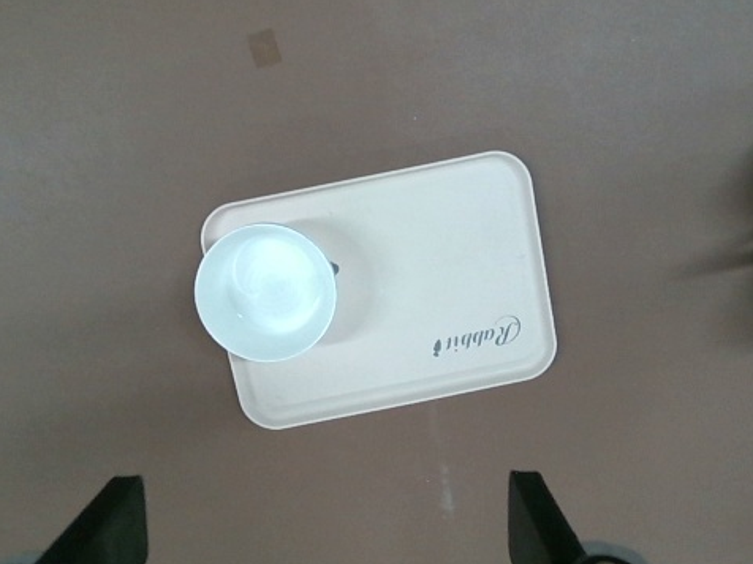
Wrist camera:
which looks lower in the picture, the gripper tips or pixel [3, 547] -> pixel [3, 547]
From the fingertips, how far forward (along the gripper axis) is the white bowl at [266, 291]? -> 15.5 inches
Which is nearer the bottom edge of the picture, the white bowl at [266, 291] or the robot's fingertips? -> the robot's fingertips
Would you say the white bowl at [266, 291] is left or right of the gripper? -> left
